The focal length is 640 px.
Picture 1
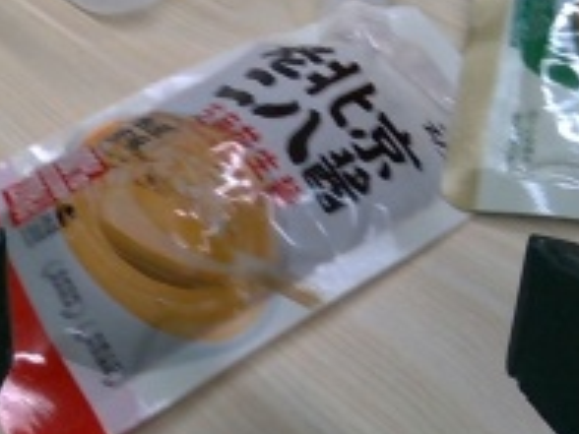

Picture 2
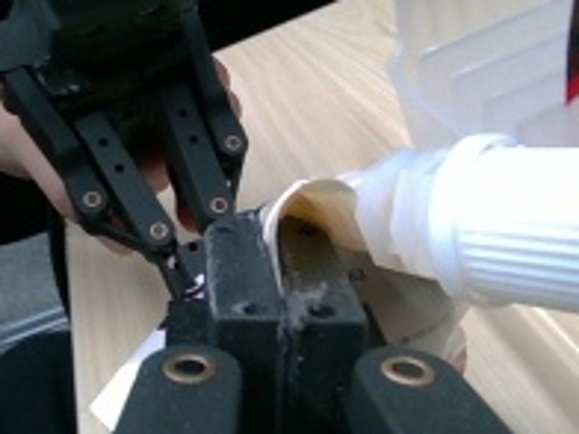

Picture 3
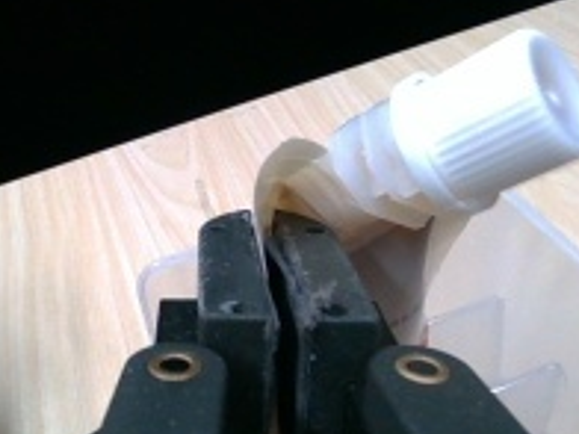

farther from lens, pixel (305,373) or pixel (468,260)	Pixel (468,260).
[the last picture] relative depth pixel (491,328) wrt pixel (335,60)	-0.835 m.
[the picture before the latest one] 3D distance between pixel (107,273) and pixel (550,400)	0.215 m.
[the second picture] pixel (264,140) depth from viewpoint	0.402 m.
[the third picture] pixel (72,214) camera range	0.381 m.
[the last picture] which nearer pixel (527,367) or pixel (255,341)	Pixel (255,341).
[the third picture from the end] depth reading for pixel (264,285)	0.158 m.
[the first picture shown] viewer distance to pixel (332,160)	0.170 m.
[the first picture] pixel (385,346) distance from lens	0.158 m.
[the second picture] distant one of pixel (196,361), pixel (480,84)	Pixel (480,84).
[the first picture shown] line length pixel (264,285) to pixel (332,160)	0.038 m.
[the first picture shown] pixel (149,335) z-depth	0.149 m.
